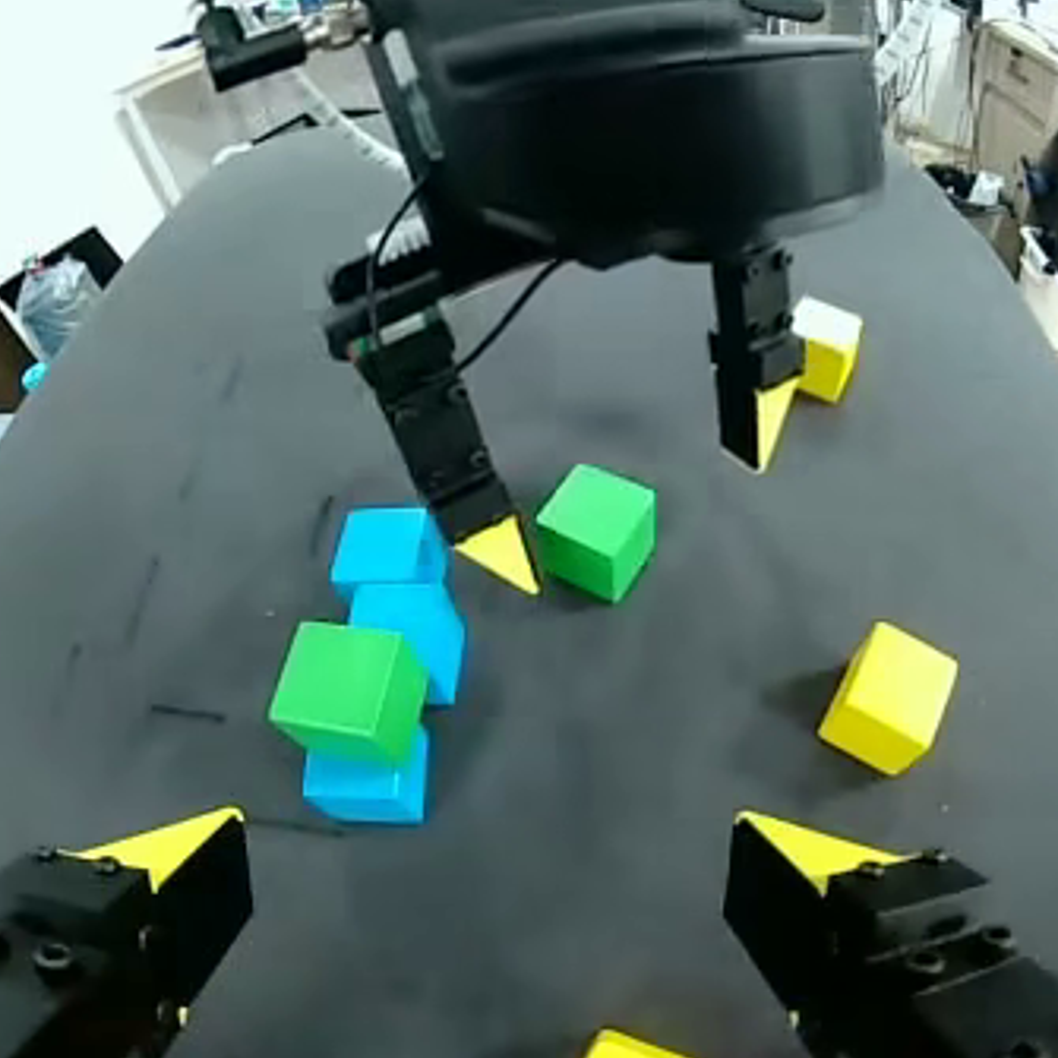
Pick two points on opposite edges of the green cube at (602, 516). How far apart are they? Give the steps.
Real size ≈ 3.9 cm
Endpoints: (571, 581), (623, 476)
Apparent size = √((623 - 571)² + (581 - 476)²) = 117 px
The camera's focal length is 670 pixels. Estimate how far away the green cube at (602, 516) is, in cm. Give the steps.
Distance from the camera = focal length · real size / apparent size = 670 · 3.9 / 117 = 22.3 cm
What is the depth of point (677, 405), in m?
0.272
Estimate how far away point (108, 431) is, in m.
0.350
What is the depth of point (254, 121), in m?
2.559
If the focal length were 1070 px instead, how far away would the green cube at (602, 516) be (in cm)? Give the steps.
Distance from the camera = focal length · real size / apparent size = 1070 · 3.9 / 117 = 35.7 cm
